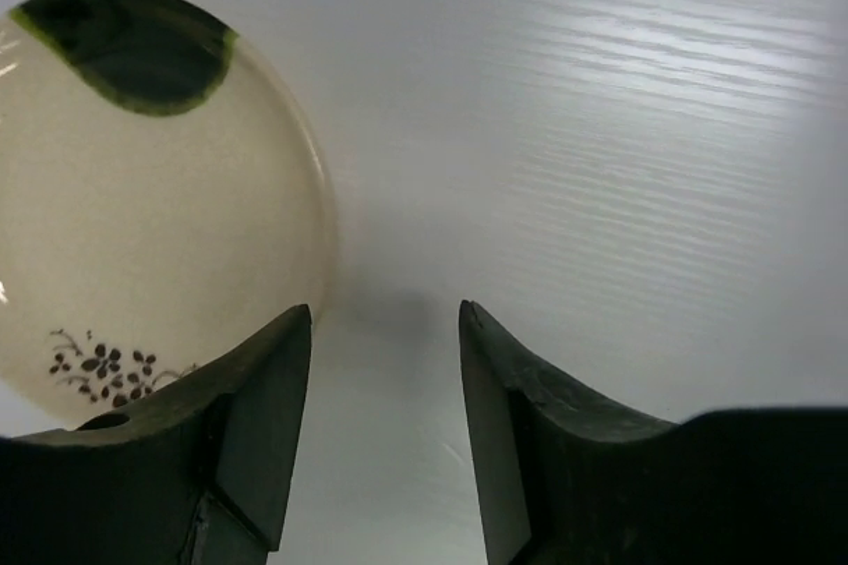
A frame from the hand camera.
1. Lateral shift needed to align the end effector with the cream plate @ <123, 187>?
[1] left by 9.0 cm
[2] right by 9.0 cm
1
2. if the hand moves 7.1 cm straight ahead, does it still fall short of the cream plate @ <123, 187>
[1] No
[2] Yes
1
